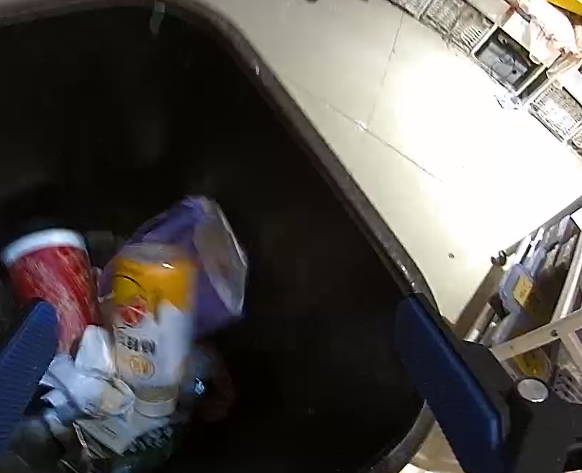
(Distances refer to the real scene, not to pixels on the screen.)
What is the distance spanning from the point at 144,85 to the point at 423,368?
0.843ft

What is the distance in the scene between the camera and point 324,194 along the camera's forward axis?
240 millimetres

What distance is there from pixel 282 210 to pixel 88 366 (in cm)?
17.3

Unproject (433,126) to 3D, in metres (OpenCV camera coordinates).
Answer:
(0.458, -0.334, 1.320)

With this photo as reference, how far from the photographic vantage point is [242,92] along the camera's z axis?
25.2cm

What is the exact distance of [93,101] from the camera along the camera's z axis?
10.42 inches

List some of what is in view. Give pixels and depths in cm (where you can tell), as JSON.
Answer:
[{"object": "purple wrapper", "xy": [213, 249], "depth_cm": 30.5}, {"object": "red paper cup", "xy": [51, 274]}, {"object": "yellow-and-white bottle", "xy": [155, 328]}, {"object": "dark trash bin", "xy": [83, 98], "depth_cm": 25.8}]

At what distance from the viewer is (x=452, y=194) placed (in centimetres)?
121.3

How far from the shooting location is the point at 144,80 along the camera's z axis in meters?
0.270

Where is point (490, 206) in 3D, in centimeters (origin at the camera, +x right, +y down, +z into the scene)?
(62.1, -7.6, 127.3)

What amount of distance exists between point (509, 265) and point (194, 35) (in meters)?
1.090

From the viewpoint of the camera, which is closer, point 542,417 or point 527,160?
point 542,417

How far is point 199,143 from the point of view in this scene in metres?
0.299

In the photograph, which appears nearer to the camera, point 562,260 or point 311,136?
point 311,136

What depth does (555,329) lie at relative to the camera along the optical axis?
0.582 meters

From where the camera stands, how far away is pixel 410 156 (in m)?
1.204

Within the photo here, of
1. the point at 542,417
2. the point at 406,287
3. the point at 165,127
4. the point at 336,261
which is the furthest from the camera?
the point at 165,127

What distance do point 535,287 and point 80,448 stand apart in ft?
2.714
